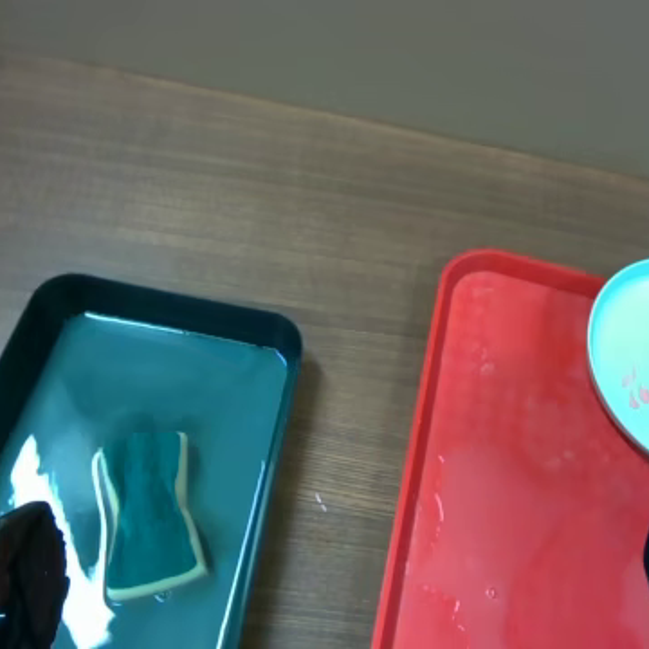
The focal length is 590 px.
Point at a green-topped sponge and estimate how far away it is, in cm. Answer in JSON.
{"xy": [157, 561], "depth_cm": 32.8}
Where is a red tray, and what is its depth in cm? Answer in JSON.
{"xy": [529, 494], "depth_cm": 40.4}
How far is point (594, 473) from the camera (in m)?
0.42
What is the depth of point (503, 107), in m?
0.54
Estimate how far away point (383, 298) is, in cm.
47.3
